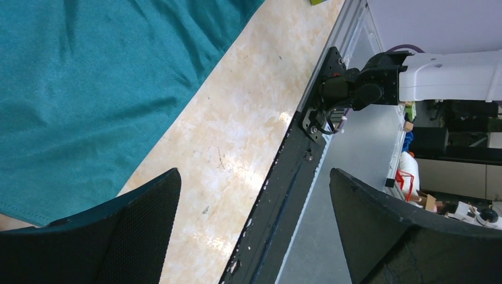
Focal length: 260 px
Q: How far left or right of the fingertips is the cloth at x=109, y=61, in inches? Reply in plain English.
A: Seen from the wrist camera, the cloth at x=109, y=61 is offset from the fingertips by 5.4in left.
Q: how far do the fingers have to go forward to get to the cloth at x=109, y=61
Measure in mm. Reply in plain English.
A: Along where the gripper points, the separation between its tips and the cloth at x=109, y=61 is 129mm.
